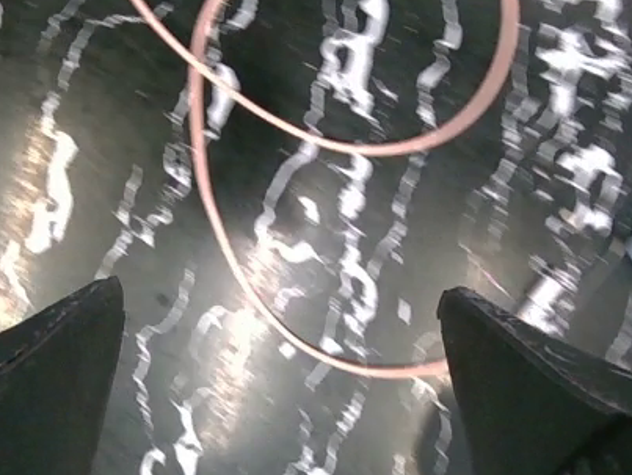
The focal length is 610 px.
What's the camera depth reading for the spot at pixel (479,265)? [mm]
302 mm
What's the camera depth reading for the spot at pixel (207,314)? [mm]
280 mm
What's the camera depth reading for the spot at pixel (294,351)? [mm]
293 mm
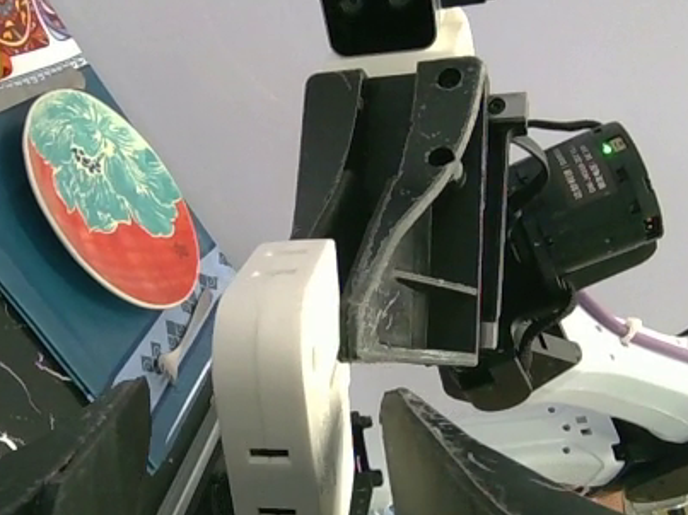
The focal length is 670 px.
What's the camera depth reading for the spot at pixel (101,166)? [mm]
616 mm
What's the camera depth reading for the spot at pixel (137,364)? [mm]
549 mm
What's the camera depth reading for the spot at pixel (639,447)? [mm]
506 mm
